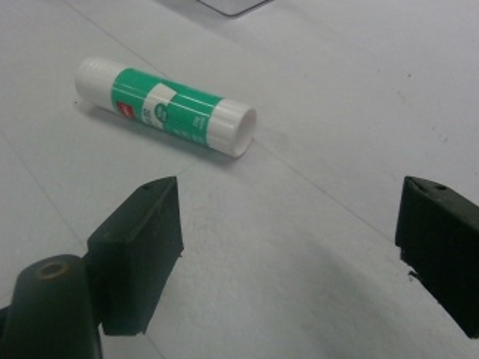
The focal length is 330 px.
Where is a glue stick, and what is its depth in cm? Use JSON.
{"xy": [210, 120], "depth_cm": 14.8}
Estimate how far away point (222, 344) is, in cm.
11.5
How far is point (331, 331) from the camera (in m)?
0.118
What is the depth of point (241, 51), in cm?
22.0
